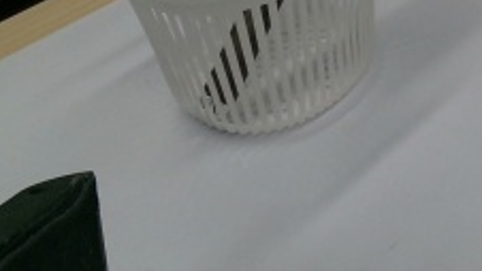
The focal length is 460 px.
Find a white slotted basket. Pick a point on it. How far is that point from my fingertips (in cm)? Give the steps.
Where the fingertips would meet: at (338, 196), depth ≈ 11.2 cm
White slotted basket: at (261, 35), depth ≈ 20.1 cm
Ahead = object depth - fingertip depth = 20.1 - 11.2 = 8.9 cm
Right of the fingertips ≈ -2.5 cm
Down from the fingertips ≈ -6.8 cm
Total distance = sqrt(ahead^2 + right^2 + down^2) = sqrt(8.9^2 + (-2.5)^2 + (-6.8)^2) = 11.5 cm
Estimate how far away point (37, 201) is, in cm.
7.9
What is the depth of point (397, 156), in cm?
23.8
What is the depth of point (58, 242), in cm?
7.6
